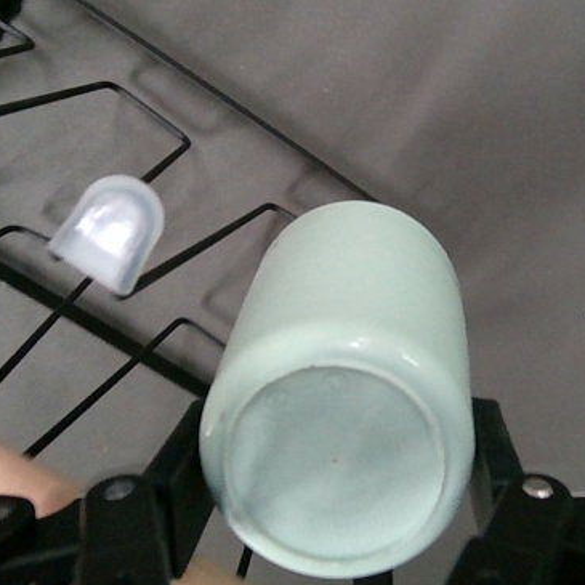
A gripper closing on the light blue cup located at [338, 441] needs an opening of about 5.3 centimeters.
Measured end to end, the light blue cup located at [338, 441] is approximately 9.2 centimeters.
